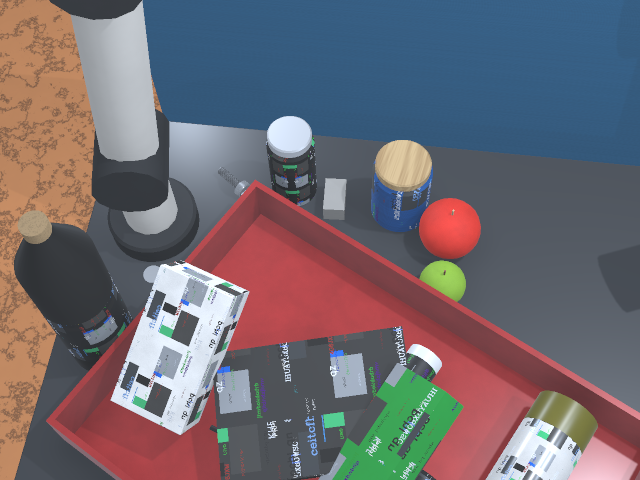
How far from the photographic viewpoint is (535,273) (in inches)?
47.88

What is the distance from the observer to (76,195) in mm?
2345

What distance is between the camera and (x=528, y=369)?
1.121m

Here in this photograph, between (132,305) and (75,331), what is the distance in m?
0.169

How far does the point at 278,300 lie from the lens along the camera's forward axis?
120.4 centimetres

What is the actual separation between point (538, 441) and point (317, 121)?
74.7 centimetres

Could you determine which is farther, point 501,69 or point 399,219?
point 501,69

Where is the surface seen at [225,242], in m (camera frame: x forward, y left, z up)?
(1.215, 0.125, -0.003)

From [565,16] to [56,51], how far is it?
1.699m

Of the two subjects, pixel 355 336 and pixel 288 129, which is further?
pixel 288 129

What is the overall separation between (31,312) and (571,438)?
1.514 metres

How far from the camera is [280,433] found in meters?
1.054

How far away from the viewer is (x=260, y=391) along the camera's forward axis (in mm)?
1073

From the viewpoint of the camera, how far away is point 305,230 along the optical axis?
1216 millimetres

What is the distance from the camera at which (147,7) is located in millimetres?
1385

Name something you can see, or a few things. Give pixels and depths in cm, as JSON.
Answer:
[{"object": "bolt", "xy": [234, 181], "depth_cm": 127.7}, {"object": "jar", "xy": [401, 185], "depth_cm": 114.8}]

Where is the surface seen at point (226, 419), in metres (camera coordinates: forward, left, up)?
(1.066, 0.109, -0.209)
